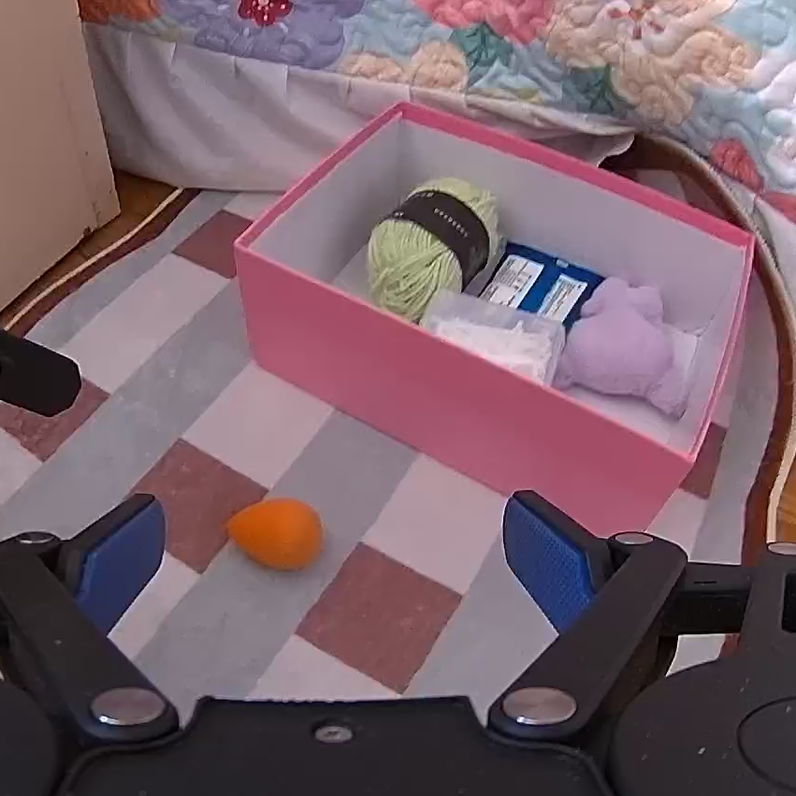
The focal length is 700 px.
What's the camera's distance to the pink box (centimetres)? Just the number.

33.2

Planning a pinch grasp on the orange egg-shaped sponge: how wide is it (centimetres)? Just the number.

5.1

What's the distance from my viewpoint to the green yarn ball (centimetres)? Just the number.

45.6

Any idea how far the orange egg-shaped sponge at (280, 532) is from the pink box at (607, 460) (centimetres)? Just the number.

17.4

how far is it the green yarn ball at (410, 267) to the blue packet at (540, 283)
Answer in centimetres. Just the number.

11.0

